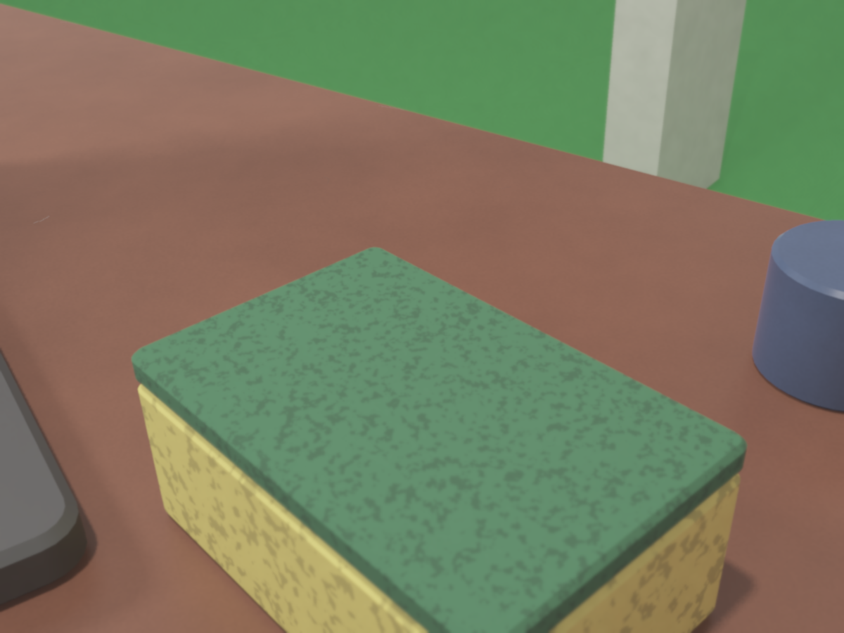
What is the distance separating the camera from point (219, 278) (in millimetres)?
278

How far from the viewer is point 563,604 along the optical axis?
127 mm

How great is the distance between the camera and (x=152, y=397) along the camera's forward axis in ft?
0.579

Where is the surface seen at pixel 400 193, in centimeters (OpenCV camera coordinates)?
(-0.7, -4.1, 32.4)

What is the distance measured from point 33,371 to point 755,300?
0.189 m

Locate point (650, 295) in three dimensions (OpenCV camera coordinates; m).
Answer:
(0.063, -0.006, 0.264)

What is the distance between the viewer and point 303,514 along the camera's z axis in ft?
0.471

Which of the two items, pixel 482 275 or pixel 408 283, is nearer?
pixel 408 283

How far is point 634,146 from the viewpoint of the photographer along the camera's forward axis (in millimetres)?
2115

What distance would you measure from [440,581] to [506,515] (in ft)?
0.051

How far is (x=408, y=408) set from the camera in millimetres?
160

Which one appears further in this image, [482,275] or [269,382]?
[482,275]

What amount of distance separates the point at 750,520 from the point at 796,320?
0.050 metres

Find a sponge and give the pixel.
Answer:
(433,465)

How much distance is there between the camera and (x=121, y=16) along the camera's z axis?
3.874 meters

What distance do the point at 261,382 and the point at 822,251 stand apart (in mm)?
133

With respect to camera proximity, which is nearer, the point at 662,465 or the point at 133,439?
the point at 662,465

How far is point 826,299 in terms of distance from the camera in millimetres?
207
